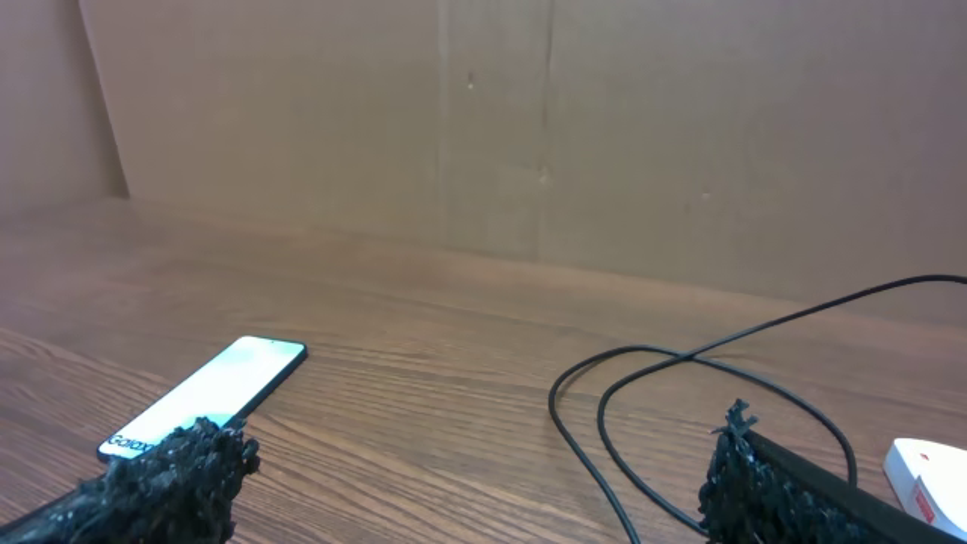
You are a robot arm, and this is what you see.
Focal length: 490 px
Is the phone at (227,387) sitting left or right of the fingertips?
Left.
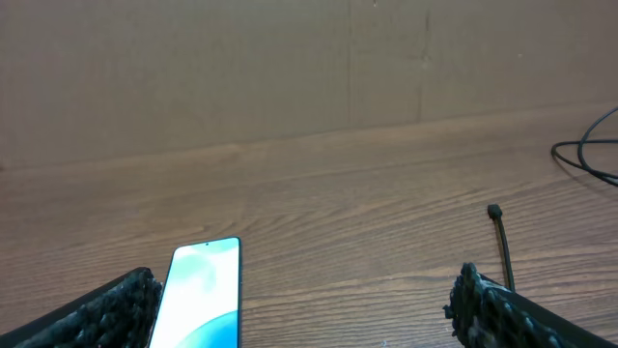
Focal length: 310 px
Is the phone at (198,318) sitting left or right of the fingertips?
Left.
